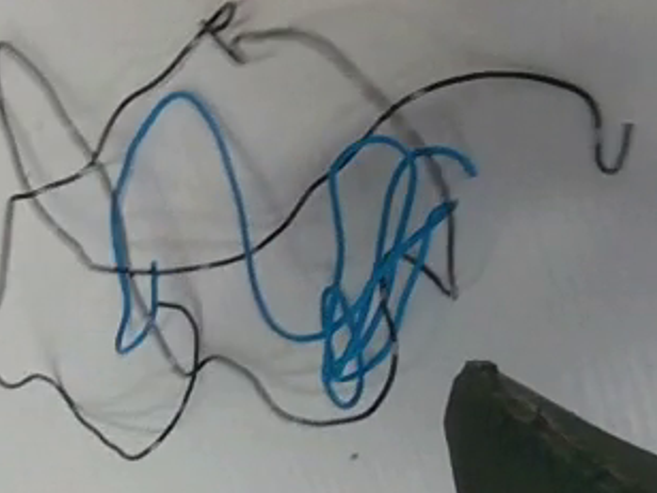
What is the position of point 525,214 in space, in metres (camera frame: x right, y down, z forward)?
(0.045, -0.008, 0.226)

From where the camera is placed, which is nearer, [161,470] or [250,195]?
[250,195]

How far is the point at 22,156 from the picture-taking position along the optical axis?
0.906 ft

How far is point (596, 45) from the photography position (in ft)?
0.697

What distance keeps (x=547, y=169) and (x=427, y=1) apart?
48mm

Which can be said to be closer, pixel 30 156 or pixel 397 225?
pixel 397 225

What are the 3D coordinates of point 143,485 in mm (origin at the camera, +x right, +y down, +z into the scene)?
(-60, 76, 287)

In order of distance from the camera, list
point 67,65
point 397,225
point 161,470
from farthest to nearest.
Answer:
point 161,470, point 67,65, point 397,225

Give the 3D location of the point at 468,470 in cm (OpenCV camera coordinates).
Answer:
(2.0, 3.4, 14.2)

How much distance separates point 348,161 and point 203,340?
0.231 feet

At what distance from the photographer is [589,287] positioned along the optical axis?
22.5cm

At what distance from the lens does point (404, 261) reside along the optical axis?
0.785 ft

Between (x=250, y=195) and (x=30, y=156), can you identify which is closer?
(x=250, y=195)

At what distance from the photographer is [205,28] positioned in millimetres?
244

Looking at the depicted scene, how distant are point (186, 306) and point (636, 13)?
139mm

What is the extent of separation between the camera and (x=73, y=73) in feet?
0.861

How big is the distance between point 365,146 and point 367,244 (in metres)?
0.025

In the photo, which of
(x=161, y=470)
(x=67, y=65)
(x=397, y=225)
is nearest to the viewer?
(x=397, y=225)

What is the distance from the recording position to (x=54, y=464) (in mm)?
300

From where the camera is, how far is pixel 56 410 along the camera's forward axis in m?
0.294

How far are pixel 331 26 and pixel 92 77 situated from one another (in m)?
0.074

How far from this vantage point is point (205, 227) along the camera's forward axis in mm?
258

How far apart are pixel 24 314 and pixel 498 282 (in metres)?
0.153
